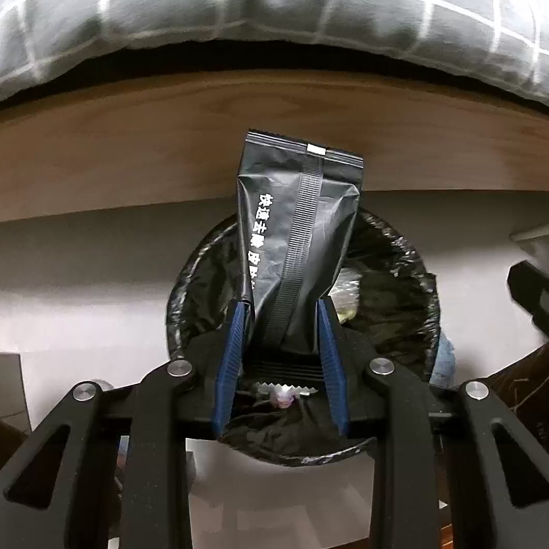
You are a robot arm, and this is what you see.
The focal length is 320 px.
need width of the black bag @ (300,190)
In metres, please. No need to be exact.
Something like 0.05 m.
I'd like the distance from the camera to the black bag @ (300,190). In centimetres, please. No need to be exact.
Maybe 15 cm.
